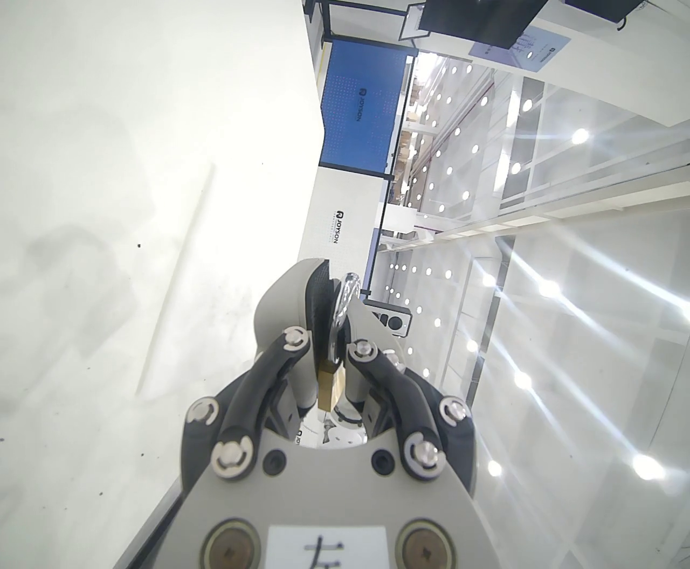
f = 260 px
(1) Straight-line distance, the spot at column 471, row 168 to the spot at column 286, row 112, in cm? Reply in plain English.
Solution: The distance of the spot at column 471, row 168 from the spot at column 286, row 112 is about 768.7 centimetres.
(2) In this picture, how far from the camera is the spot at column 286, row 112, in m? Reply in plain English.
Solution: The camera is separated from the spot at column 286, row 112 by 0.357 metres.
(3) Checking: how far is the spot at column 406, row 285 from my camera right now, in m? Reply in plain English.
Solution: Looking through the camera, the spot at column 406, row 285 is about 8.842 metres away.
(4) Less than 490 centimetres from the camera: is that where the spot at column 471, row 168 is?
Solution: no
